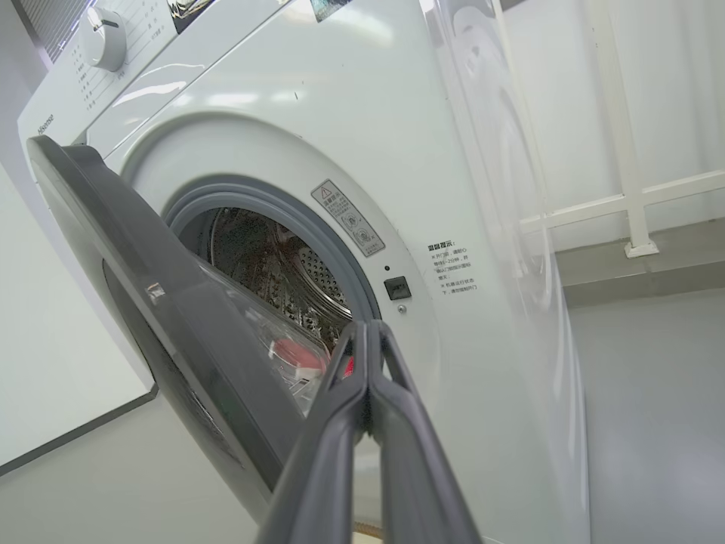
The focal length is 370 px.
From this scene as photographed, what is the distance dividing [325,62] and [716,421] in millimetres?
807

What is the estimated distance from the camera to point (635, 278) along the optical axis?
94.5 cm

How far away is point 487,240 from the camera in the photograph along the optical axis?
29.5 cm

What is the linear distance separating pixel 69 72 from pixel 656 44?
1.17m

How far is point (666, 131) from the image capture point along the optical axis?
0.94 metres

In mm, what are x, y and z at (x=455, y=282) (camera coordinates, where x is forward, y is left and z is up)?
(318, -80, -9)

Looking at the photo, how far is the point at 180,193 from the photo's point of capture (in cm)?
42.2

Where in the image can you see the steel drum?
(278, 265)

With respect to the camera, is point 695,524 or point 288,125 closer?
point 288,125

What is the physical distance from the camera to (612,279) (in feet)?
3.18

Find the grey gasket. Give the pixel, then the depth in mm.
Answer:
(263, 199), 381 mm

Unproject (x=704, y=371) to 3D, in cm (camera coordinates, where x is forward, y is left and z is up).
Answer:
(69.8, -65.1, -18.9)

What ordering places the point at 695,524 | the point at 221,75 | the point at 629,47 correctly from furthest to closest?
1. the point at 629,47
2. the point at 695,524
3. the point at 221,75

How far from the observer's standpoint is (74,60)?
0.34m

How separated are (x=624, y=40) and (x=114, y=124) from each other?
1114mm

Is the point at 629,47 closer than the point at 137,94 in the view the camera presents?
No

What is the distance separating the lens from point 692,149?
0.93 meters

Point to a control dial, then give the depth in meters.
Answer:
(104, 38), 0.291 meters

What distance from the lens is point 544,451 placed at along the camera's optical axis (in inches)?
14.10

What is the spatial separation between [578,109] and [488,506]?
976 mm
